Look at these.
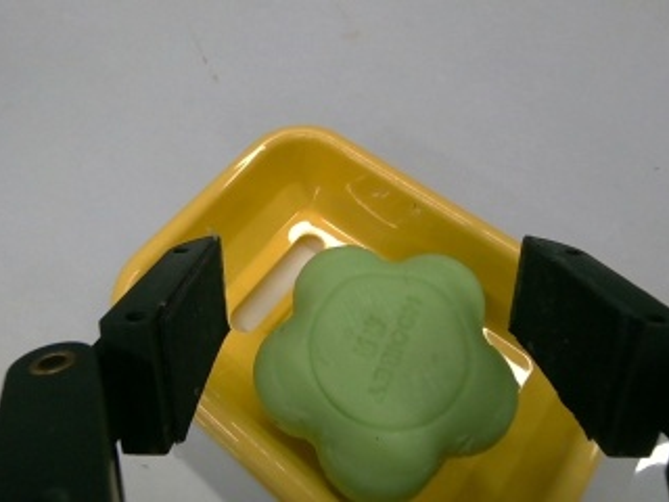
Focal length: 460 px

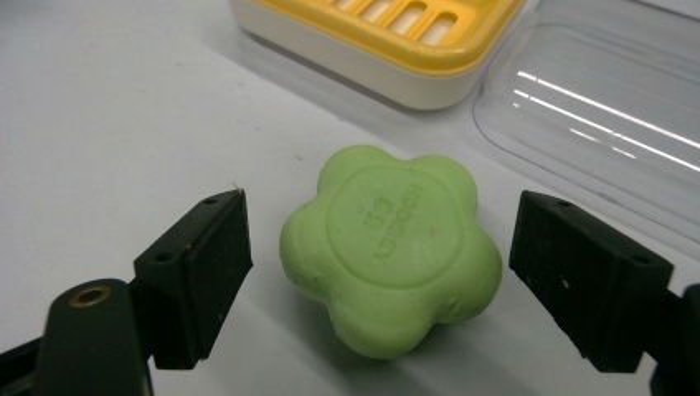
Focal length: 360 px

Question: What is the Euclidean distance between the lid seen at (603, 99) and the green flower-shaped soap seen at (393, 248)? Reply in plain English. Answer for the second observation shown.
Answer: The direct distance between the lid seen at (603, 99) and the green flower-shaped soap seen at (393, 248) works out to 14.0 cm.

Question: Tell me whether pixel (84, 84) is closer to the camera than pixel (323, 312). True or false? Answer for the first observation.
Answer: false

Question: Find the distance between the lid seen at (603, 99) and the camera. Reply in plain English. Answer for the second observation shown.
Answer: The lid seen at (603, 99) lies at roughly 16.6 cm from the camera.

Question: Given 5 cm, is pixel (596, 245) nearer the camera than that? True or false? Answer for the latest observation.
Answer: false

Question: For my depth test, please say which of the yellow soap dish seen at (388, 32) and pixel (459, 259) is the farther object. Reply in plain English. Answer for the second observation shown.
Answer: Of the yellow soap dish seen at (388, 32) and pixel (459, 259), the one farther from the camera is the yellow soap dish seen at (388, 32).

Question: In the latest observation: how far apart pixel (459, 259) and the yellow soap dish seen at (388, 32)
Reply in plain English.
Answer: Taking depth into account, pixel (459, 259) and the yellow soap dish seen at (388, 32) are 9.1 cm apart.

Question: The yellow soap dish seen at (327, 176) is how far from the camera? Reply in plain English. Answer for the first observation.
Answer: Judging by eye, the yellow soap dish seen at (327, 176) is 15.9 cm from the camera.

